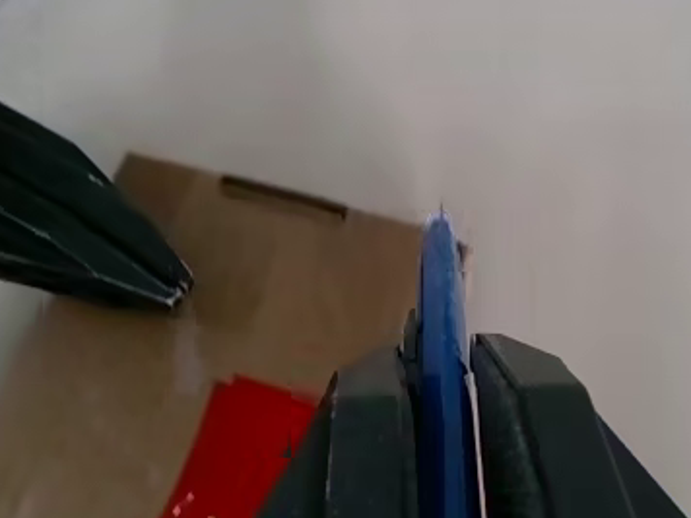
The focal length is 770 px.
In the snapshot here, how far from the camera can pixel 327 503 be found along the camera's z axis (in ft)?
0.21

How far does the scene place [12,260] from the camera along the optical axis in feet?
0.52

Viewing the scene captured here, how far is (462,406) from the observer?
0.269 ft

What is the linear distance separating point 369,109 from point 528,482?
212 millimetres

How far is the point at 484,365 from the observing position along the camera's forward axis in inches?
3.27

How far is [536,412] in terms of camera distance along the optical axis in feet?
0.23

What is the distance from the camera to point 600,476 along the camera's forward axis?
6.3 centimetres

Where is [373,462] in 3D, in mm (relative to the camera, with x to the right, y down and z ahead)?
(3, 18, 67)

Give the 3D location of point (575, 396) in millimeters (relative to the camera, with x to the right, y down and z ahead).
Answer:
(22, 13, 72)

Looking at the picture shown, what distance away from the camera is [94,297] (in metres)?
0.16

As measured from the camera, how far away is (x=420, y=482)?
7.4 cm

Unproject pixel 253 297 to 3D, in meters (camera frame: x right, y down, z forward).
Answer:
(-0.019, 0.008, 0.159)

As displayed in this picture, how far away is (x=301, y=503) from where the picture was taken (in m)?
0.07

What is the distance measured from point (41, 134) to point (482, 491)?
0.13 metres

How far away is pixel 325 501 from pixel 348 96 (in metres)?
0.22
